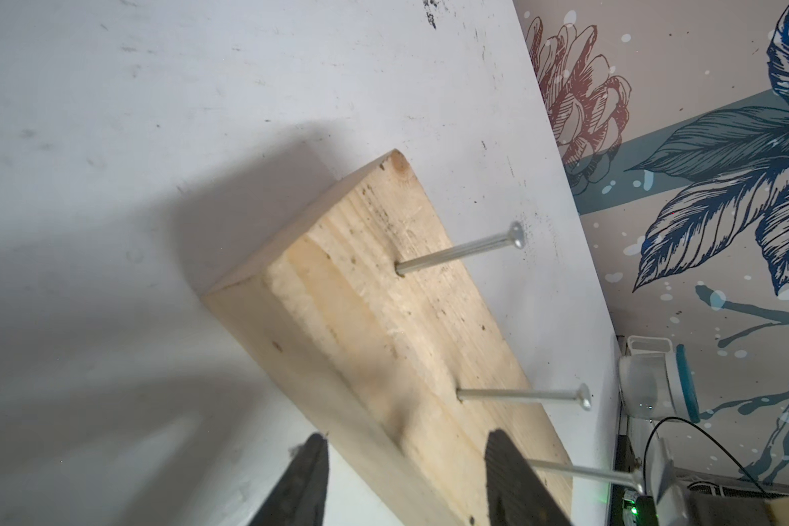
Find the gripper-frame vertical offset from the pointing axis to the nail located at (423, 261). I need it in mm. 36 millimetres up
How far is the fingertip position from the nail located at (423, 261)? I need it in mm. 51 millimetres
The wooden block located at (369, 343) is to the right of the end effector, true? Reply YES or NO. NO
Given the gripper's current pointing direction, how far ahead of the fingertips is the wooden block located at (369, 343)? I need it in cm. 1.7 centimetres
